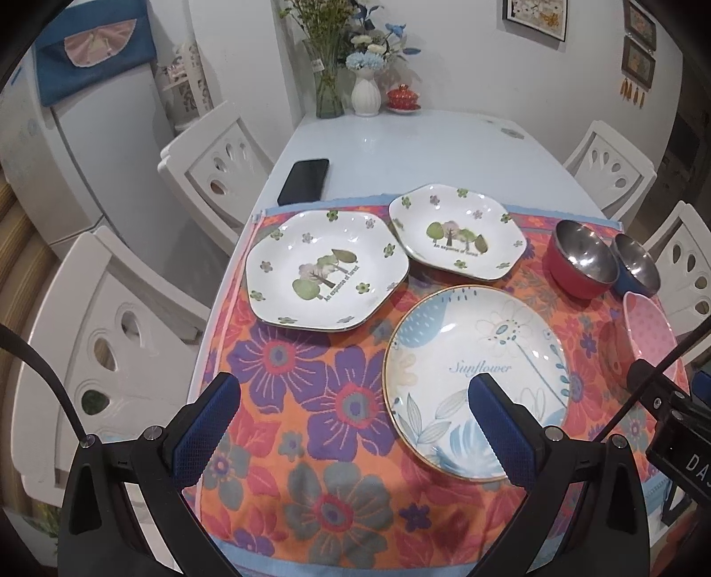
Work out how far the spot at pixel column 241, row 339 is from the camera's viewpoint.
11.3 in
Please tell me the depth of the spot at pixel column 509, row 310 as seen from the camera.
10.6 in
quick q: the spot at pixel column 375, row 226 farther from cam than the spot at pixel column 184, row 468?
yes
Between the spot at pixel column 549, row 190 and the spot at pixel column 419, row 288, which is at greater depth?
the spot at pixel column 549, row 190
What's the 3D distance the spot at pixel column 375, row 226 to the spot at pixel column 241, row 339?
8.5 in
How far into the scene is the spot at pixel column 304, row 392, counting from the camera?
10.0 in
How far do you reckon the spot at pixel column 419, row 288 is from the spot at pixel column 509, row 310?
4.3 in
